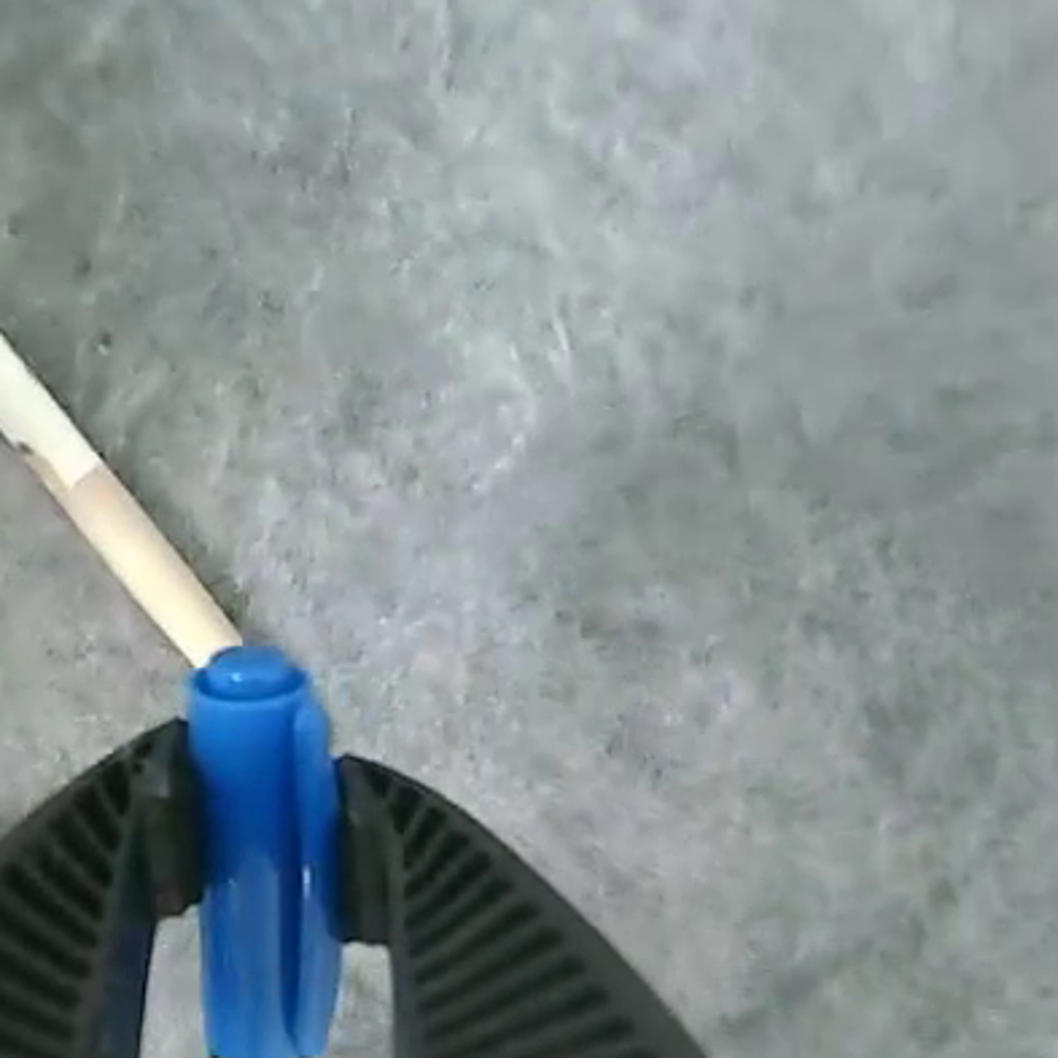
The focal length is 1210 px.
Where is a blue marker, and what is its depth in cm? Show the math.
Position in the image: (259, 728)
Opposite edges: (203, 940), (340, 933)
Apparent span = √((340 − 203)² + (940 − 933)²) = 137 px
Real span ≈ 1.4 cm
Distance from the camera = focal length × real span / apparent span = 1210 × 1.4 / 137 = 12.4 cm
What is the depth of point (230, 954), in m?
0.12
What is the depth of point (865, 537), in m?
0.24
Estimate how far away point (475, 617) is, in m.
0.24
